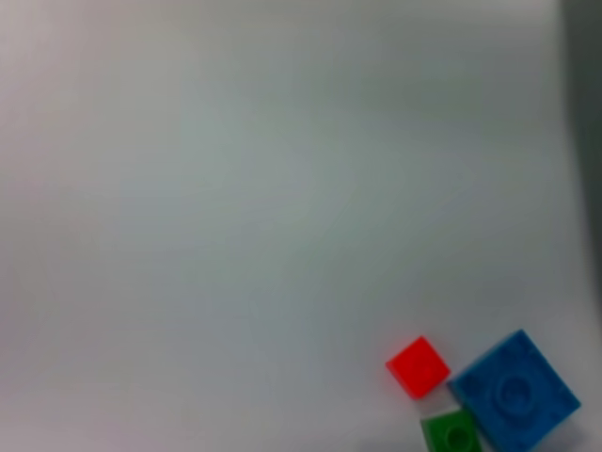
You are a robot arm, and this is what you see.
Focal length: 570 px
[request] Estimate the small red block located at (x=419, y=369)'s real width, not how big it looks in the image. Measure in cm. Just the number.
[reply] 1.7
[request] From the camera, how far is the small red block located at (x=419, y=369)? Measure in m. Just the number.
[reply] 0.197
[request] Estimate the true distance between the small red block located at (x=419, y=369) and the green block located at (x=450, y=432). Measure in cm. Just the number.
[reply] 2.2
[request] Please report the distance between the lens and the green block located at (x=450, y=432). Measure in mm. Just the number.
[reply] 189
